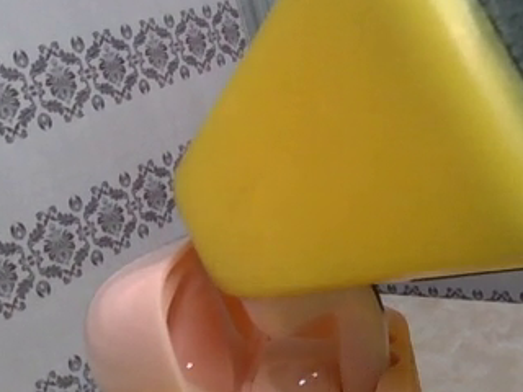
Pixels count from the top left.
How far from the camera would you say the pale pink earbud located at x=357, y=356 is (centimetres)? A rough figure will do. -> 7 cm.
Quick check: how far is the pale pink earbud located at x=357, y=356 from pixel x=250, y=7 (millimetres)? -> 744 mm.
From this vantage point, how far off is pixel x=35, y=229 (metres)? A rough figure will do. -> 0.58 m.
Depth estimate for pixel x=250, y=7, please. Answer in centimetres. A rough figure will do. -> 77 cm.
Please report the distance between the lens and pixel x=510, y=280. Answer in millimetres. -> 728 mm.
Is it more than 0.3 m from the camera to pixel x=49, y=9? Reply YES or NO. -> YES.
